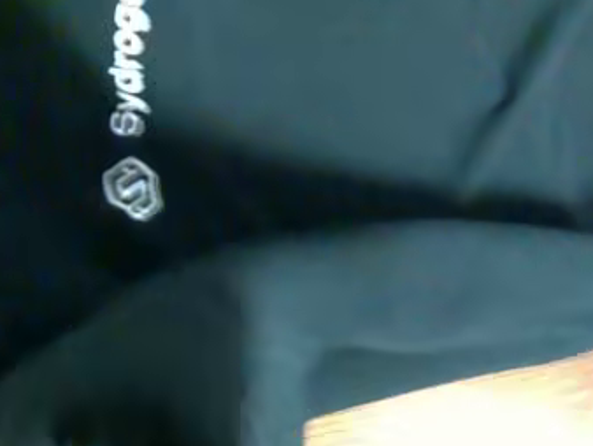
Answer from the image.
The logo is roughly 0.9 in across.
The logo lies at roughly 8.6 in from the camera.
